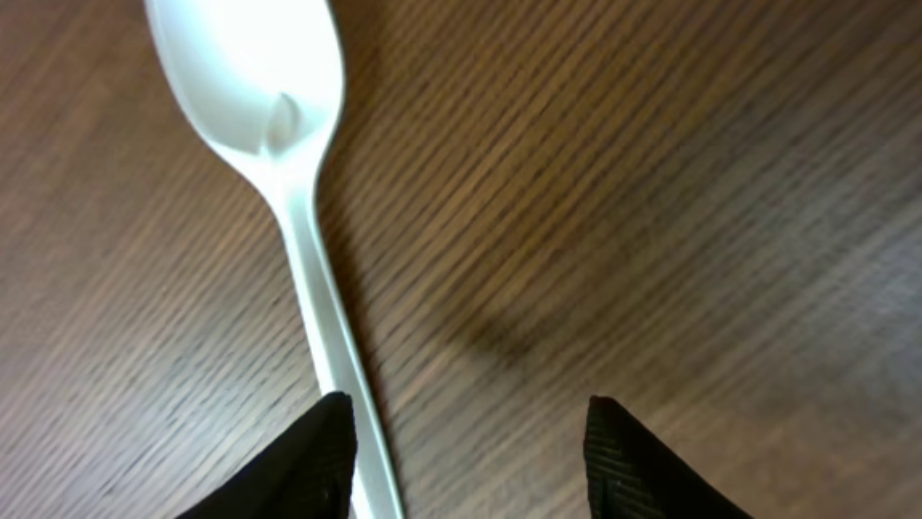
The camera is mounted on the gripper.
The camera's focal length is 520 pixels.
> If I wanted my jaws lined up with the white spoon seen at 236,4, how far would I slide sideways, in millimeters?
50 millimeters to the left
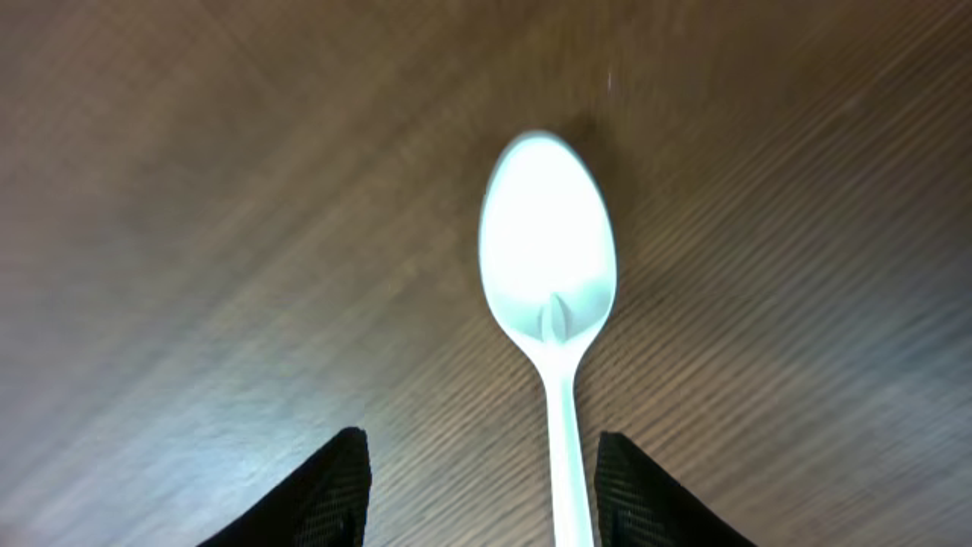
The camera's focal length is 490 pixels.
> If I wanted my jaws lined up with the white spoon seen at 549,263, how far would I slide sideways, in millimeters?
19 millimeters to the right
